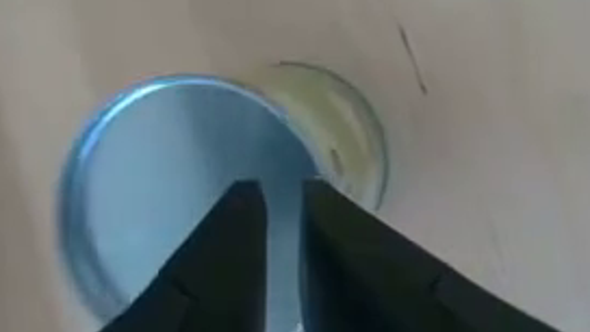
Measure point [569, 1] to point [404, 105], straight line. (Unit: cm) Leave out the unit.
5.8

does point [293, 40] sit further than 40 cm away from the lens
no

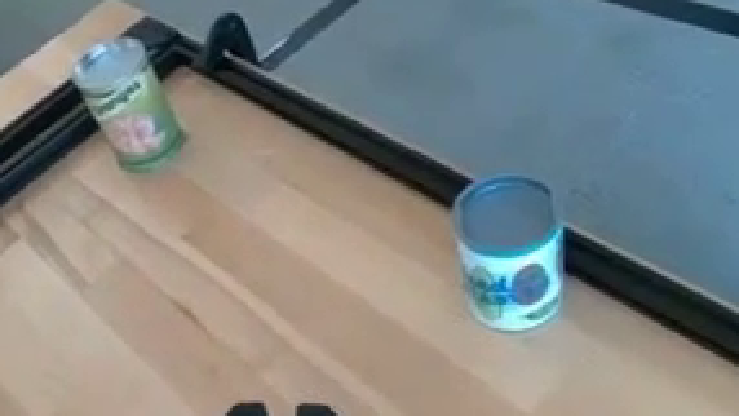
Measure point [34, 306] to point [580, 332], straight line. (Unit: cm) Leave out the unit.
42.4

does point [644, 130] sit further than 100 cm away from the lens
yes

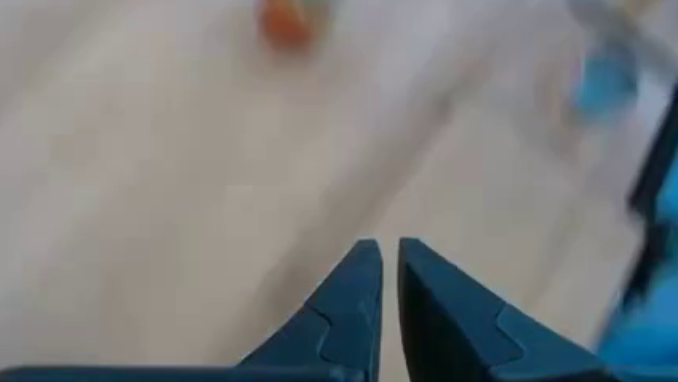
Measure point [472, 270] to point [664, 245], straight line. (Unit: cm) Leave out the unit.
17.9

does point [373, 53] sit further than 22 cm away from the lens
yes

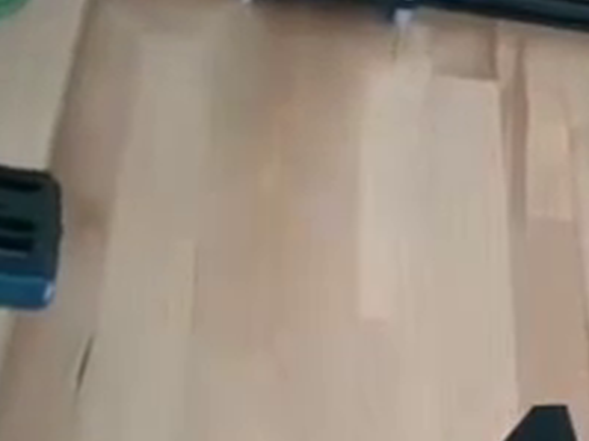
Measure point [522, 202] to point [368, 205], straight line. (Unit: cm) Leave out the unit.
10.1

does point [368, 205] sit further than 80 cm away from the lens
no

